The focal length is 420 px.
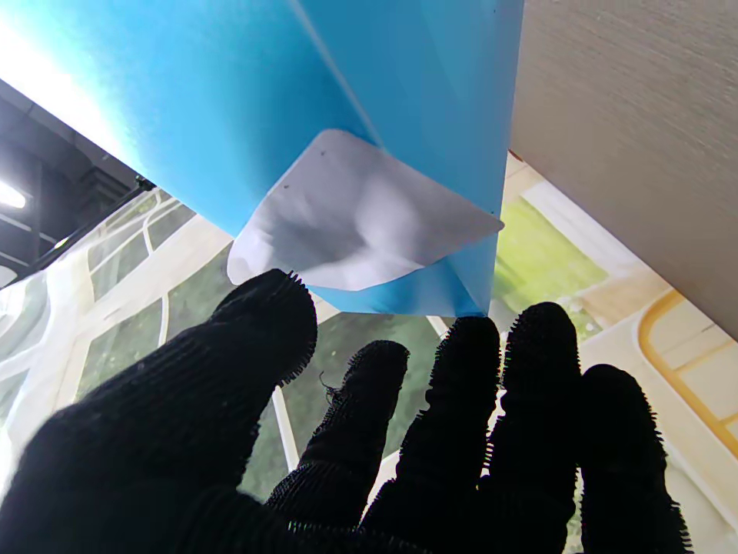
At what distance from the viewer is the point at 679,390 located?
0.341 meters

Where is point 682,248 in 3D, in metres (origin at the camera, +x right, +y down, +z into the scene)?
(0.263, -0.024, 0.342)

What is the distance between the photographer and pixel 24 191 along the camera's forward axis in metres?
2.949

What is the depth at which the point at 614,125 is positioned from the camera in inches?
12.82

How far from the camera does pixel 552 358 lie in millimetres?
109

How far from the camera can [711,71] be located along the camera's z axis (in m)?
0.219

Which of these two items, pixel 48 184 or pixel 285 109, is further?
pixel 48 184

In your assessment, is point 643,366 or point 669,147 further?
point 643,366

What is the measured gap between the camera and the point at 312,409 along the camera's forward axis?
1.536 ft

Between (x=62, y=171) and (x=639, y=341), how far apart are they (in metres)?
3.847

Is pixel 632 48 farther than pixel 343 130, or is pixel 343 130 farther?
pixel 632 48

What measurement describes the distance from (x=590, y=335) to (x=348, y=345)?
10.21 inches

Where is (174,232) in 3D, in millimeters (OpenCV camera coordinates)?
(-350, -79, 775)

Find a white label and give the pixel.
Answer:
[358,219]

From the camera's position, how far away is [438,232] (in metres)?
0.108

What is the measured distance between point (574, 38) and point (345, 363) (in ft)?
1.221

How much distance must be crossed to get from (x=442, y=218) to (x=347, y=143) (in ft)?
0.096

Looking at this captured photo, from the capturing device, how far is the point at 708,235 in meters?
0.301
